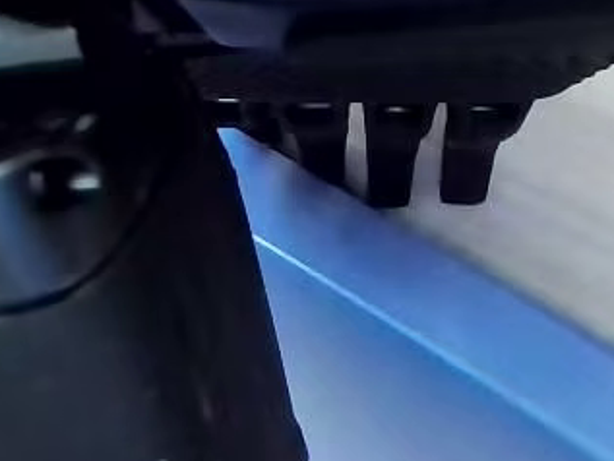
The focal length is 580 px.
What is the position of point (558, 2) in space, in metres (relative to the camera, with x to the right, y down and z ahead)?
(0.022, -0.020, 0.051)

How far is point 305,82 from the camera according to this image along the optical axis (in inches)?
3.14

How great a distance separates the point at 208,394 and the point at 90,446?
1.2cm

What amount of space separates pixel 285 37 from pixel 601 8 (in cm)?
2.9

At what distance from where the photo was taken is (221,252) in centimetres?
6.1

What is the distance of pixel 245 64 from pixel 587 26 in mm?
41

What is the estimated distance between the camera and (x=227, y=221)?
0.207 feet

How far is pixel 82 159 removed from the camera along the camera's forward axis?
4.5cm

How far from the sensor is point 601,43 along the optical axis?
6.1cm

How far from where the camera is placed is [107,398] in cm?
4.7

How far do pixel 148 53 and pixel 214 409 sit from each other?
0.115ft

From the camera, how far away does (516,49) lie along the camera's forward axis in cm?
6.2

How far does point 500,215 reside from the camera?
163 mm

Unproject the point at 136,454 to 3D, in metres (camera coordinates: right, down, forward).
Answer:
(-0.014, 0.019, 0.048)

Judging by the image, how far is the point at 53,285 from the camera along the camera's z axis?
4.4cm

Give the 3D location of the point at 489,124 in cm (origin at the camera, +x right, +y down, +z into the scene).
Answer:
(3.5, -2.0, 11.2)

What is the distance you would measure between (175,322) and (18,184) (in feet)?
0.06
